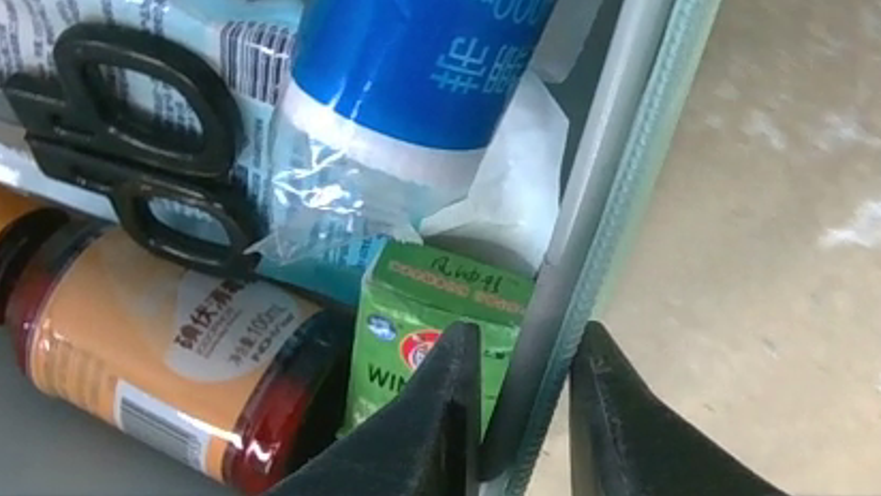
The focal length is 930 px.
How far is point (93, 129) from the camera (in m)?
0.170
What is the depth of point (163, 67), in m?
0.158
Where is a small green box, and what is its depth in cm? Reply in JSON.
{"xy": [428, 289], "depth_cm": 18.2}
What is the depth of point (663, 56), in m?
0.103
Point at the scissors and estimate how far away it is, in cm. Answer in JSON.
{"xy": [56, 114], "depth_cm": 17.4}
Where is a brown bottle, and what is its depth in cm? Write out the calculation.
Location: (195, 358)
Edge pixels: (89, 411), (163, 262)
Span in the image = √((163 − 89)² + (411 − 262)²) = 166 px
Physical span ≈ 3.4 cm
Depth = focal length × physical span / span in the image = 930 × 3.4 / 166 = 19.0 cm
